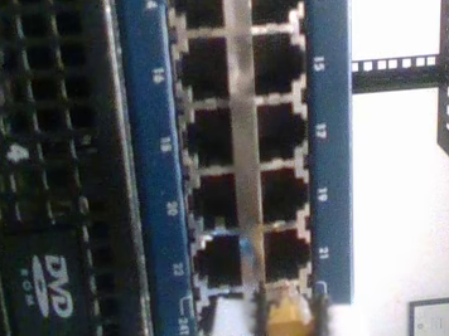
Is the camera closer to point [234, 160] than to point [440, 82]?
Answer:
Yes.
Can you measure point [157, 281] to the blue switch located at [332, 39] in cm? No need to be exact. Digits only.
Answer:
6
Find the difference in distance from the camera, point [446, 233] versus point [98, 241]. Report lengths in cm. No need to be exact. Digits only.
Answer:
341
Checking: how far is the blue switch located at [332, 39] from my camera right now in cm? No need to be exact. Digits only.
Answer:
15
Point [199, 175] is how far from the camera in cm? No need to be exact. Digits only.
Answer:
16
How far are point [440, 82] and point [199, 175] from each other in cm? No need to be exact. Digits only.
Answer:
50
